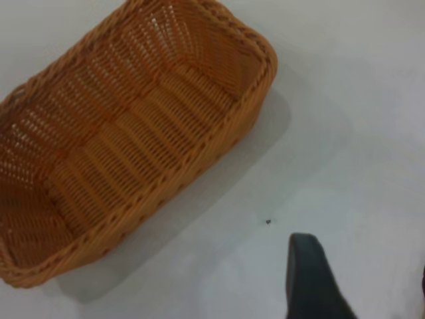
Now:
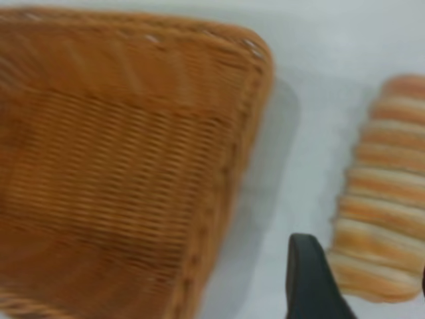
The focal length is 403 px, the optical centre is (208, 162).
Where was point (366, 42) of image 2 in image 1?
out of view
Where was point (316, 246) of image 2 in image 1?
on the gripper
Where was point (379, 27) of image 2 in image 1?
out of view
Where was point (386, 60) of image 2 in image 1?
out of view
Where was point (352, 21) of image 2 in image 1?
out of view
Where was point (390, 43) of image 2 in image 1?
out of view
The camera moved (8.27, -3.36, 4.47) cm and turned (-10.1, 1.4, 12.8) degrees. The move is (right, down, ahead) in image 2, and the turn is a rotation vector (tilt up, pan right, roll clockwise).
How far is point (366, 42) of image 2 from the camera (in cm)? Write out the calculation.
In image 1: out of view, so can't triangulate
Depth by eye ≈ 30.2 cm
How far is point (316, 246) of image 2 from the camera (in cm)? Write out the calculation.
In image 1: it moves with the camera, so can't triangulate
Depth by eye ≈ 11.4 cm
